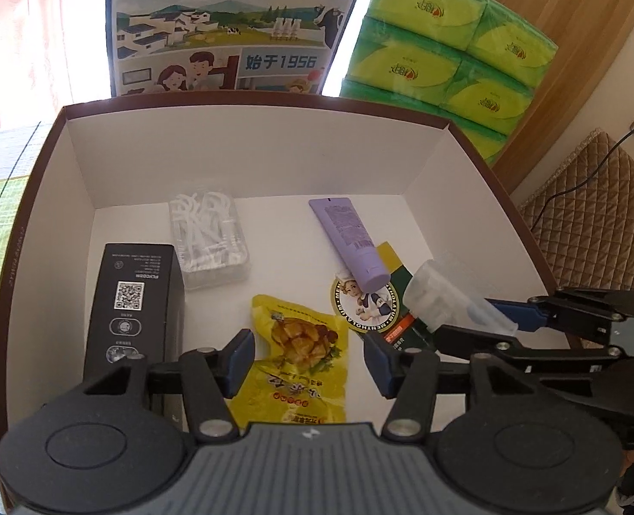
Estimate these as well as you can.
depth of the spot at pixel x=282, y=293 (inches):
10.2
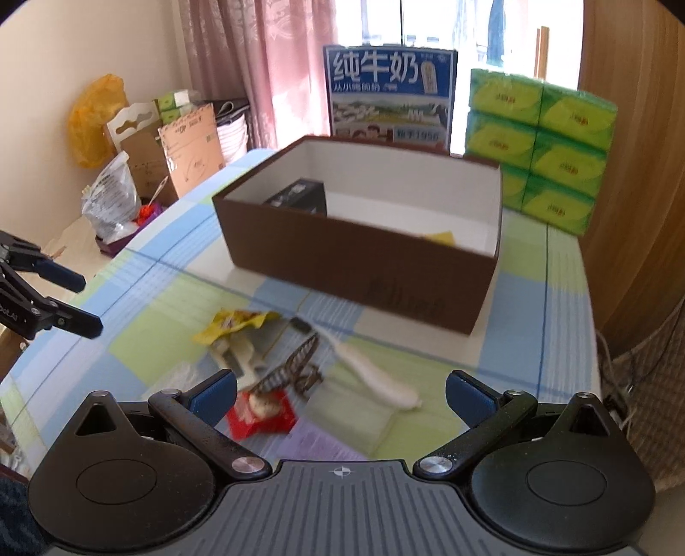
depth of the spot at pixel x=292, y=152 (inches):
19.6
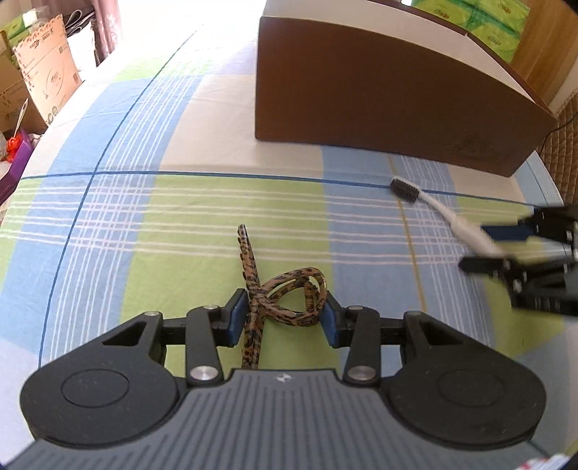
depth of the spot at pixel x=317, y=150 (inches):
9.5
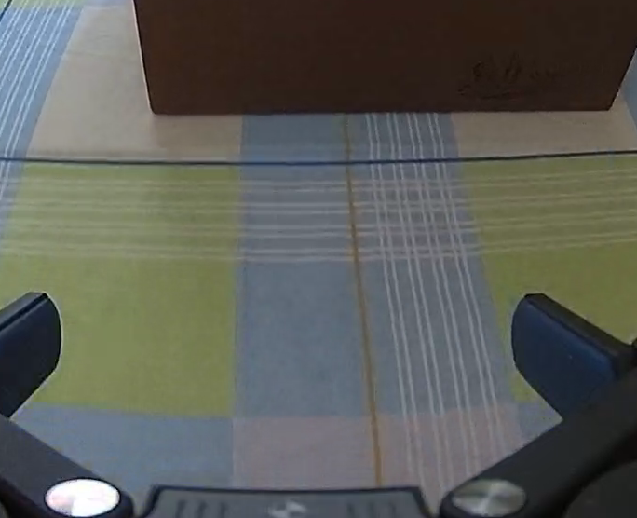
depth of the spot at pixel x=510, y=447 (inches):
13.5
